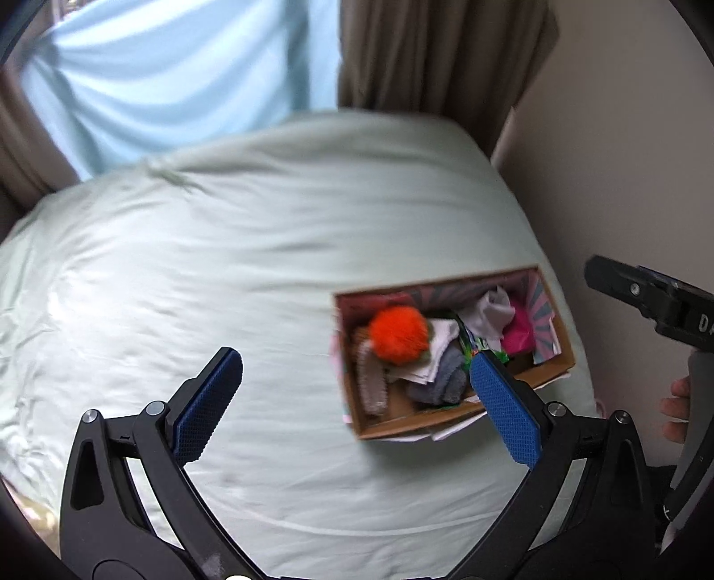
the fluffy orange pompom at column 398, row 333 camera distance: 312 mm
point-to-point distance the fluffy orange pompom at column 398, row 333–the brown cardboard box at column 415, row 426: 110 mm
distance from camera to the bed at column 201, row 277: 436 mm
